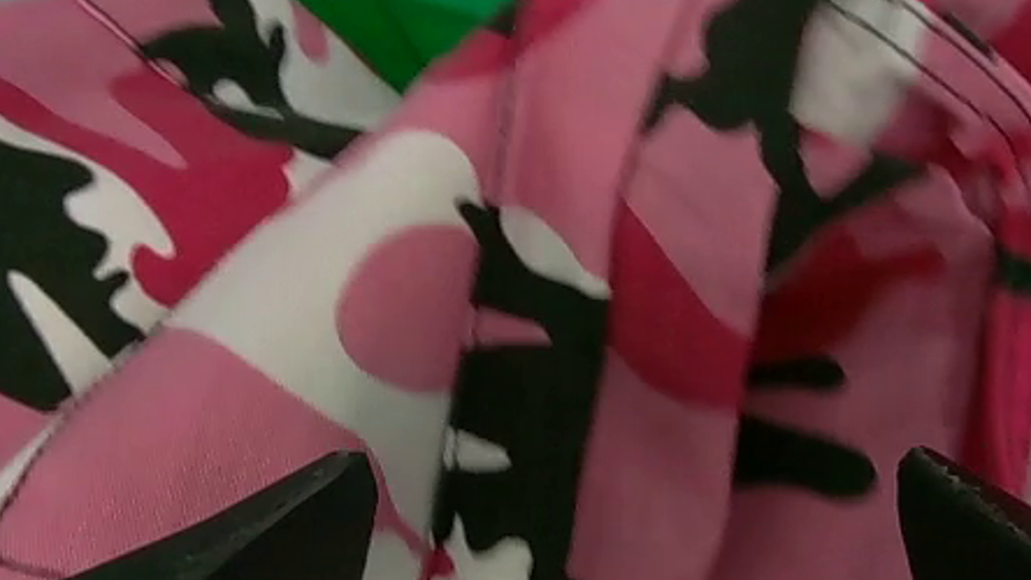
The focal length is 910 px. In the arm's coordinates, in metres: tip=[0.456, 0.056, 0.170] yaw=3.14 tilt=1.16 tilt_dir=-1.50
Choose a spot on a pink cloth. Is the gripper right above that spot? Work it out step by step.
Pink cloth: pixel (755, 216)
Spot straight below the gripper: (658, 501)
Gap right in the image ≈ 0.023 m
Gap up in the image ≈ 0.045 m
Image right, in the arm's axes = (cos(yaw), sin(yaw)) = (cos(3.14), sin(3.14)) = (-1.000, 0.002)
Image up, in the arm's axes = (-sin(yaw), cos(yaw)) = (-0.002, -1.000)
Move = gap right × image right + gap up × image up = 0.023 × (-1.000, 0.002) + 0.045 × (-0.002, -1.000) = (-0.023, -0.045) m
New position = tip + move = (0.456, 0.056) + (-0.023, -0.045) = (0.433, 0.011) m
Length of the move = √((-0.023)² + (-0.045)²) = 0.051 m
Lined up (within 0.02 m)? 0.051 ≥ 0.02, so no
